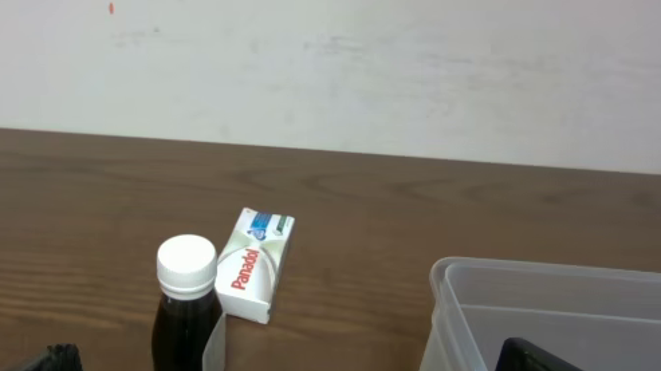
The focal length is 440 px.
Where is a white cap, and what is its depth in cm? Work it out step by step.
Location: (188, 251)
Edges: (187, 235), (187, 299)
Size in pixels = 299 - 235 = 64 px
Physical size ~ 3.4 cm
Distance = focal length * physical size / size in pixels = 440 * 3.4 / 64 = 23.4 cm
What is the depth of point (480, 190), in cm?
55.6
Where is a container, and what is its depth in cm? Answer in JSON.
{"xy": [617, 320], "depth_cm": 26.6}
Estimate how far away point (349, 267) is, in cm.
40.2
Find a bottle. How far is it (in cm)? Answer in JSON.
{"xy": [188, 336], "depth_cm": 22.4}
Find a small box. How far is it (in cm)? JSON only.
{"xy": [256, 247], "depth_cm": 36.7}
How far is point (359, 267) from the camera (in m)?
0.404
